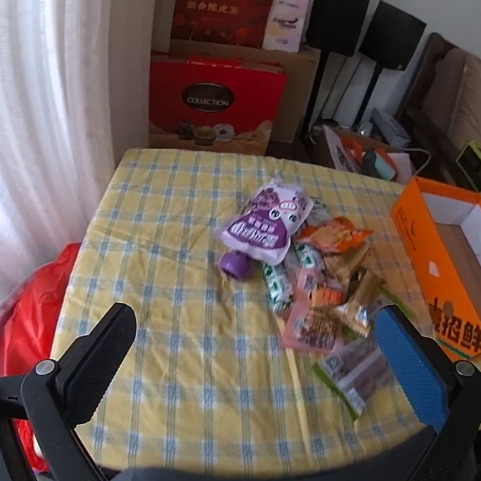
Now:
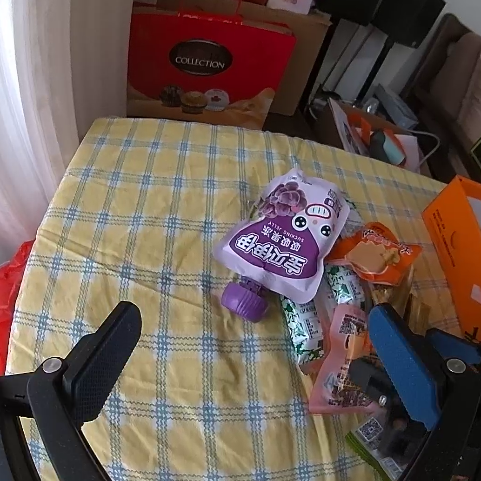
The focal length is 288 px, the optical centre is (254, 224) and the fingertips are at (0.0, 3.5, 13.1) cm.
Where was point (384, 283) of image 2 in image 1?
[333, 251]
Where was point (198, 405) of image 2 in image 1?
[201, 336]
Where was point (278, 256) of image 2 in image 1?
[259, 236]
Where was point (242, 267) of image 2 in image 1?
[234, 244]
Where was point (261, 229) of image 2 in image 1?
[247, 219]
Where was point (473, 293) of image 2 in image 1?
[430, 268]
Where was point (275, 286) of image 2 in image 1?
[256, 254]
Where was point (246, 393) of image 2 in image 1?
[236, 330]
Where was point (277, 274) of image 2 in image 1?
[258, 247]
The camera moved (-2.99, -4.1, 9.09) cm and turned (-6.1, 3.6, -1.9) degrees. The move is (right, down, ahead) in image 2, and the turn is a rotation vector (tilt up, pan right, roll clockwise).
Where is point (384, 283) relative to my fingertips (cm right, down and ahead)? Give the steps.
In image 1: (333, 251)
Lens distortion: too large to triangulate
Depth by eye ≈ 18.2 cm
Right of the camera ≈ 9.0 cm
Down from the camera ≈ 4.1 cm
Offset = (right, down, depth) - fingertips = (9.0, 4.1, 18.2) - (0.0, 3.5, 13.1) = (9.0, 0.6, 5.1) cm
Between the fingers? no
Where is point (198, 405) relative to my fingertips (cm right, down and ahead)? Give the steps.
In image 1: (201, 336)
Lens distortion: too large to triangulate
Depth by eye ≈ 14.9 cm
Right of the camera ≈ -3.5 cm
Down from the camera ≈ 11.2 cm
Offset = (right, down, depth) - fingertips = (-3.5, 11.2, 14.9) - (0.0, 3.5, 13.1) = (-3.5, 7.7, 1.8) cm
Between the fingers? no
